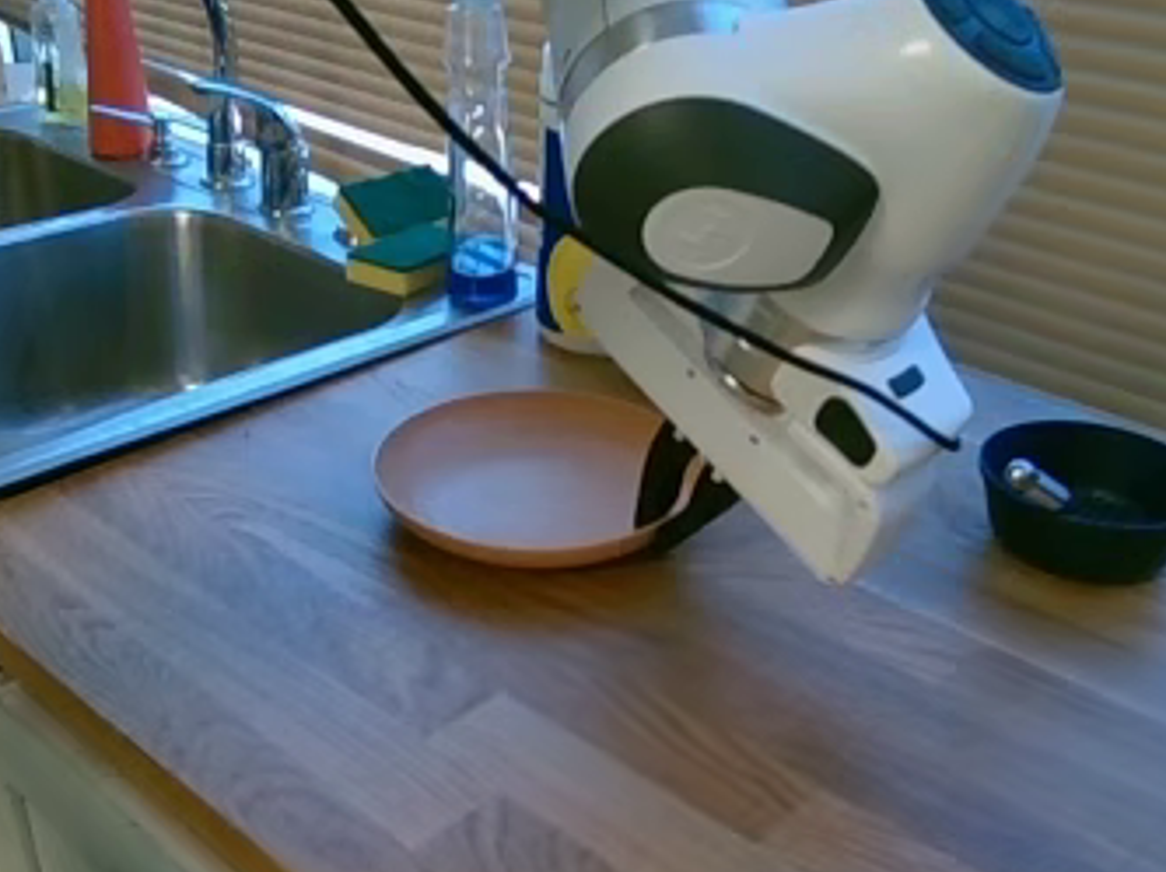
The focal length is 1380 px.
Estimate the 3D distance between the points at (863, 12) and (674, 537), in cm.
31.1
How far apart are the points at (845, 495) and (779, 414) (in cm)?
4.8
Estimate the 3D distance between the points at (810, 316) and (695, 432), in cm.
12.2
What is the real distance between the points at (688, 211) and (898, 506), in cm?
18.4
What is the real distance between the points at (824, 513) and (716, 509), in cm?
7.7
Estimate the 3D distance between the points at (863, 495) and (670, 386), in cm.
11.9
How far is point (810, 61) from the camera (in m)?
0.47
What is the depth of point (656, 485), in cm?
71.7
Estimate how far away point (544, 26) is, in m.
0.54
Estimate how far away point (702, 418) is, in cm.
65.8
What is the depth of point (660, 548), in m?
0.74
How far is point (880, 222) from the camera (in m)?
0.51
